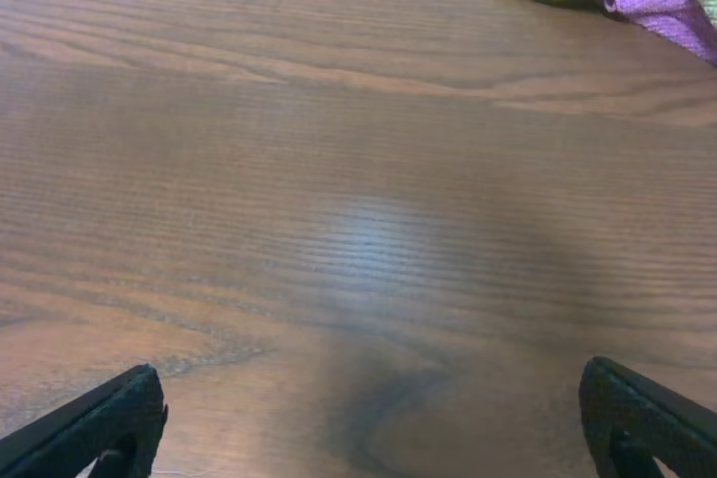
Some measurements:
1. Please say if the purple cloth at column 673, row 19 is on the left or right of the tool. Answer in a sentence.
Measured against the claw, the purple cloth at column 673, row 19 lies right.
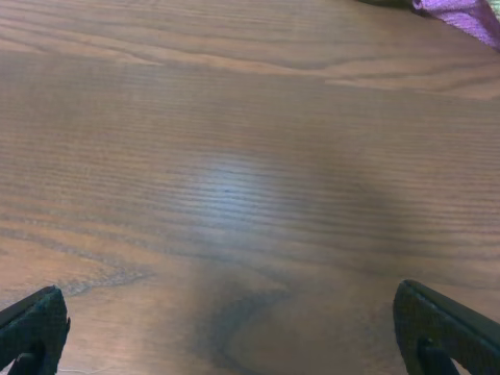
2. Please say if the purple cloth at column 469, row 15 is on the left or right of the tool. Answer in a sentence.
Measured against the claw, the purple cloth at column 469, row 15 lies right.
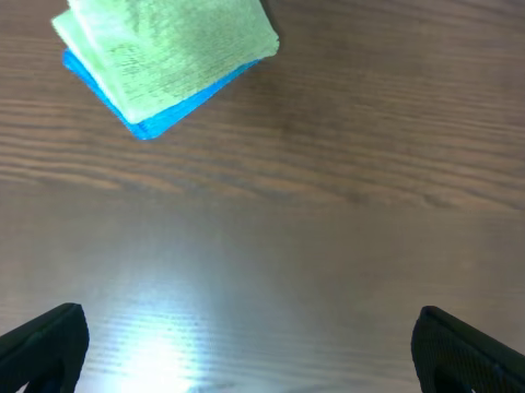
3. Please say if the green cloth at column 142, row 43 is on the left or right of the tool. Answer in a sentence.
Measured against the claw, the green cloth at column 142, row 43 lies left.
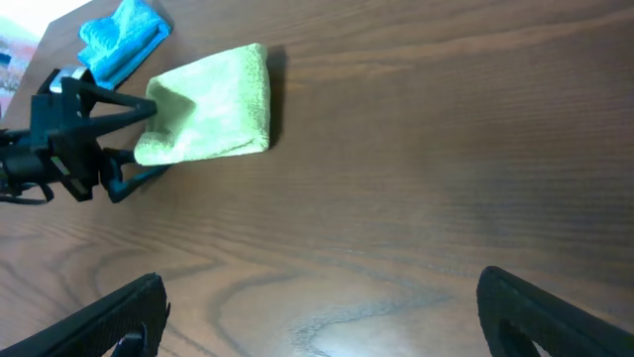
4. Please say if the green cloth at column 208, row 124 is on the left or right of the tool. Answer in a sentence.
Measured against the claw, the green cloth at column 208, row 124 lies left.
